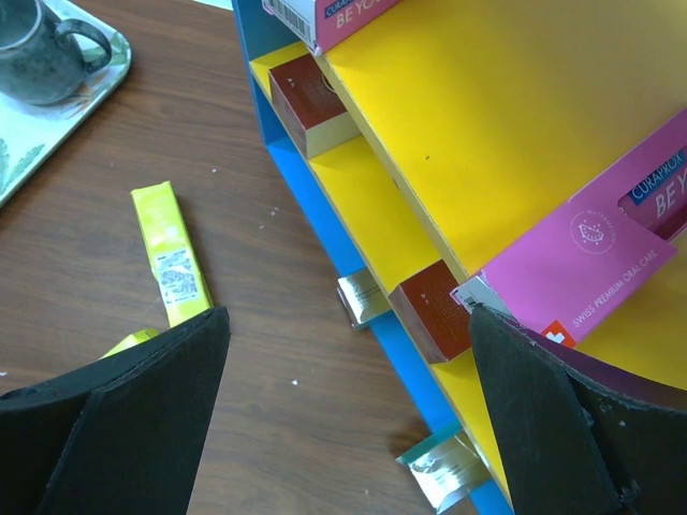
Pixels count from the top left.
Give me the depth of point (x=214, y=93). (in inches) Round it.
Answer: I'd say 19 inches.
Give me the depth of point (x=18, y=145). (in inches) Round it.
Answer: I'd say 18 inches.
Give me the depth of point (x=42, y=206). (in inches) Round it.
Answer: I'd say 17 inches.
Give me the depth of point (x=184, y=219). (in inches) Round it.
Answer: I'd say 18 inches.
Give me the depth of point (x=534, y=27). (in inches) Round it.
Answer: I'd say 8 inches.
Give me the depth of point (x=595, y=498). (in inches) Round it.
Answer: I'd say 3 inches.
